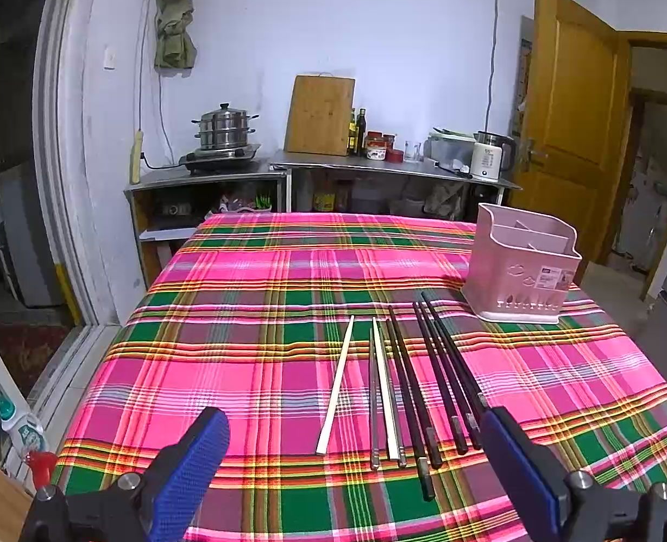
the depth at the steamer pot located at (225, 127)?
Answer:
54.5 in
Quick one: depth of the pink divided utensil basket located at (523, 263)?
Answer:
15.0 in
please estimate depth for pixel (304, 520)
Answer:
7.3 in
what is distance of pixel (430, 67) to the camera
Answer:
62.9 in
How long would a straight line from pixel (304, 520) to the steamer pot located at (225, 127) be?
Answer:
60.7 in
Quick one: how much further out is pixel (514, 186) than pixel (94, 231)?
Answer:
14.2 in
Check whether pixel (629, 425) lies at a greater depth than pixel (332, 284).
Answer:
nope
